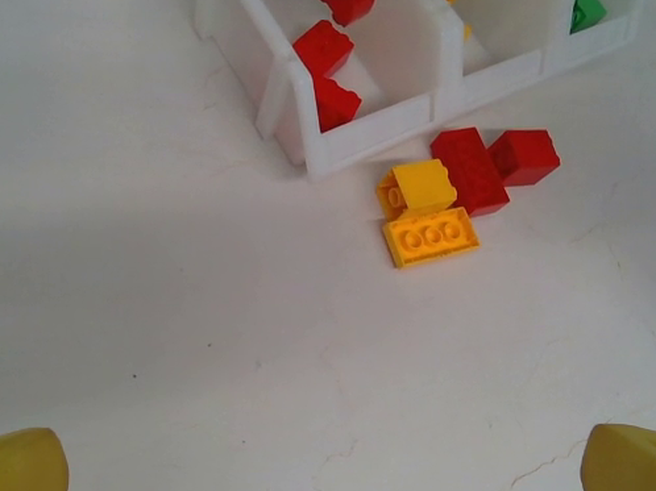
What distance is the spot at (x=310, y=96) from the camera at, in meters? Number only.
0.300
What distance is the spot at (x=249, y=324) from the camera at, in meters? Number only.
0.308
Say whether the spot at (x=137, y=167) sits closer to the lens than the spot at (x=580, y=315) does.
Yes
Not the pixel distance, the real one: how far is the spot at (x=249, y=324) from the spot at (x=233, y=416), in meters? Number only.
0.054
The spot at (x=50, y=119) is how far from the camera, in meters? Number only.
0.320
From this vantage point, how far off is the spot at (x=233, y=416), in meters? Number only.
0.286
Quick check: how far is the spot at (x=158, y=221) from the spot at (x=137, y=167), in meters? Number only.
0.039
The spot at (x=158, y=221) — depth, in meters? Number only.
0.315
